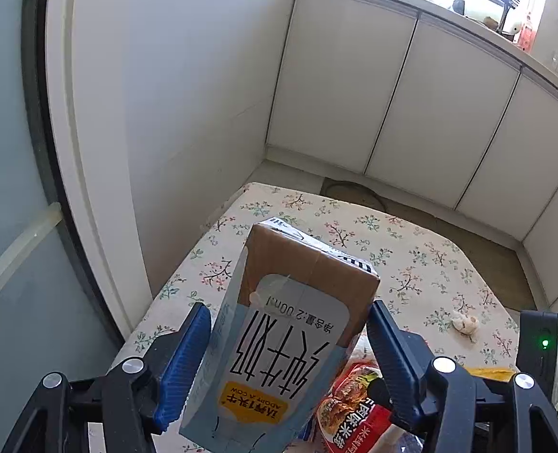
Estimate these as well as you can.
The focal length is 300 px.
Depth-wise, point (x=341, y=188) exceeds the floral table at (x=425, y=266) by 65.0 centimetres.
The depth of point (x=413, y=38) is 72.8 centimetres.
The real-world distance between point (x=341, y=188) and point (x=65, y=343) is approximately 103.9 centimetres.
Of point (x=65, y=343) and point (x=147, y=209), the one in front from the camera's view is point (x=65, y=343).
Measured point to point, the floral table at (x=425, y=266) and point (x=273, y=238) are 45.9 centimetres apart.
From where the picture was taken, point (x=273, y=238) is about 9.8 centimetres away.
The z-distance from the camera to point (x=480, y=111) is 78.3 centimetres.
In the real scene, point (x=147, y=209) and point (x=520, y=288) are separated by 129.2 centimetres, point to point.
